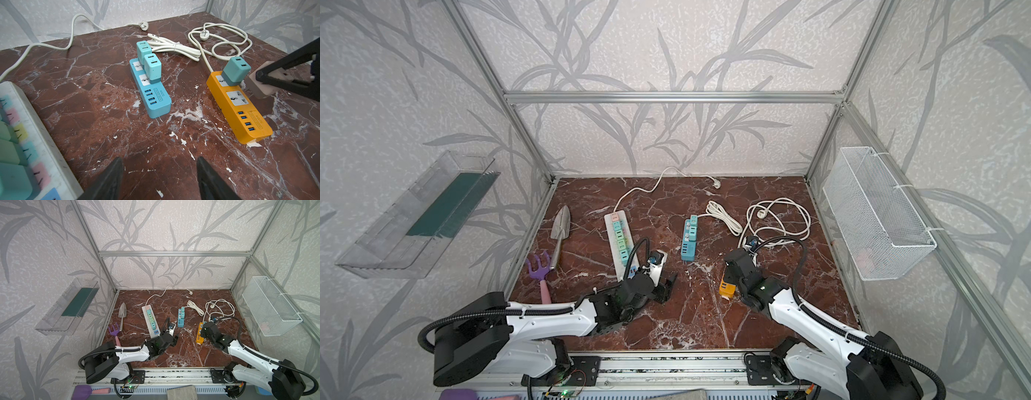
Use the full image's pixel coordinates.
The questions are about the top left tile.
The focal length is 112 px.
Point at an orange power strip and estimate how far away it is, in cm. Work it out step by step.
Position in the image: (238, 110)
Edges: (224, 116), (248, 98)
Span in pixels = sqrt((248 - 224)^2 + (116 - 98)^2) = 30 px
Physical span: about 6.1 cm
Distance = focal length * physical span / span in pixels = 112 * 6.1 / 30 = 22.8 cm
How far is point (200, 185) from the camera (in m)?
0.09
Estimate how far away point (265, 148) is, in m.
0.21
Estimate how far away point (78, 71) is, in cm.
30.7
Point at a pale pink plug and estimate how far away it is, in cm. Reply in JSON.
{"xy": [252, 87], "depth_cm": 19.8}
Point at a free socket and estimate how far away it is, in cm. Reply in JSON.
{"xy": [236, 98], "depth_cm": 24.0}
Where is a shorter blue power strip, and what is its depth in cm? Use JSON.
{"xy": [152, 96], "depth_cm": 22.9}
